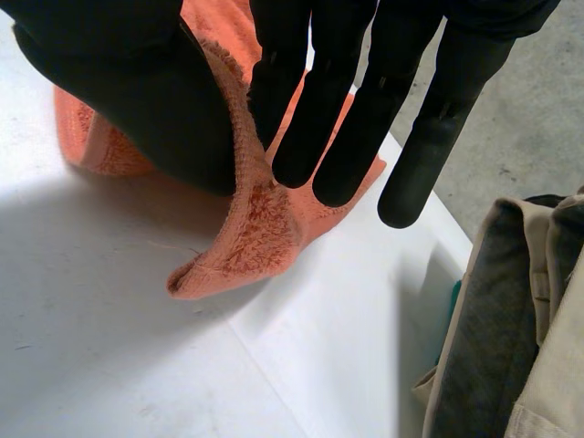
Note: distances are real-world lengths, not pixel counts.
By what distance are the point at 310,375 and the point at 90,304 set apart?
11.2 cm

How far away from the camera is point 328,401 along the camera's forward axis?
0.604ft

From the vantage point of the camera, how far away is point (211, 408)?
0.460 ft

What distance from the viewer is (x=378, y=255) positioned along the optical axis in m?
0.316

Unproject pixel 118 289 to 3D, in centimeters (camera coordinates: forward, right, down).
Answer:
(14.0, -6.7, 2.9)

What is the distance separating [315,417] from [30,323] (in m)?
0.128

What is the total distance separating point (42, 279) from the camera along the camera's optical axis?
12.4 centimetres

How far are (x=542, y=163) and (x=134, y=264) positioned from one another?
2.000 feet

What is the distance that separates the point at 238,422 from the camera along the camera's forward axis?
0.145m

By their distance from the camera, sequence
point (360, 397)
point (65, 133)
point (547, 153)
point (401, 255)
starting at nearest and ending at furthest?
point (65, 133), point (360, 397), point (401, 255), point (547, 153)

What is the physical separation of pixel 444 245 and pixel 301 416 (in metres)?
0.384

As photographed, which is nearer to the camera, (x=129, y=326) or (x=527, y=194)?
(x=129, y=326)

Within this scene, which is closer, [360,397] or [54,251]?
[54,251]

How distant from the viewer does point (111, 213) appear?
15.5 cm

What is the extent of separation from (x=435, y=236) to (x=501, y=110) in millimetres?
244

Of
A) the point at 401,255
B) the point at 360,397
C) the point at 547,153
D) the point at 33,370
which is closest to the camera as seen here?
the point at 33,370

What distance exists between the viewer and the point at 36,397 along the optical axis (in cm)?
10.6

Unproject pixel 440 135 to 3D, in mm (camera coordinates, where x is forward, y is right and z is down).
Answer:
(115, 48, -26)

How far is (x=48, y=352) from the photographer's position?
0.374 feet

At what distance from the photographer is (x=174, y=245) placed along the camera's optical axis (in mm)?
170

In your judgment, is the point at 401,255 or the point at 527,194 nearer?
the point at 401,255

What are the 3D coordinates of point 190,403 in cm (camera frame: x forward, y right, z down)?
(13.6, -3.8, 7.1)

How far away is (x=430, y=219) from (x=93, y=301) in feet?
1.517
